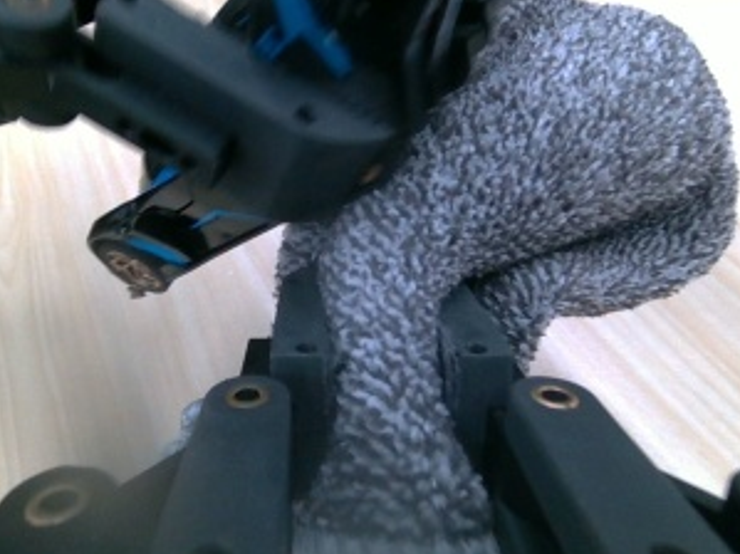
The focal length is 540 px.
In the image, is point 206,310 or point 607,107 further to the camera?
point 206,310

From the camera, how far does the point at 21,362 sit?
24.4 centimetres

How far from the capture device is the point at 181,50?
0.212 feet

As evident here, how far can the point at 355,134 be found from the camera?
7.2cm

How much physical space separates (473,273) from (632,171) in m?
0.029

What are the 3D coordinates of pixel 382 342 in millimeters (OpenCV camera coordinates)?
(2, 10, 80)

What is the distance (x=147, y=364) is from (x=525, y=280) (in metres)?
0.191

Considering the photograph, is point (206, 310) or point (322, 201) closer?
point (322, 201)

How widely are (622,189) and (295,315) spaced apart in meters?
0.055

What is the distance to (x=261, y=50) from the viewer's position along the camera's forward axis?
0.071 metres

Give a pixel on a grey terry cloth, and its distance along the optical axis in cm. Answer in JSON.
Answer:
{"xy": [540, 179], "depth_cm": 8.5}

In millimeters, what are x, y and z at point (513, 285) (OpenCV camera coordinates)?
(25, 2, 98)

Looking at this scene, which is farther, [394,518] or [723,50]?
[723,50]

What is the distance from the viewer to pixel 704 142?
87mm

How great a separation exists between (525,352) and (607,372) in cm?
12.5

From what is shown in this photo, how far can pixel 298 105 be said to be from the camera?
69 millimetres

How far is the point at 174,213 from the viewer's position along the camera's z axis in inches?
4.82

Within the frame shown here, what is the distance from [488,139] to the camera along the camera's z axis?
8.5 centimetres
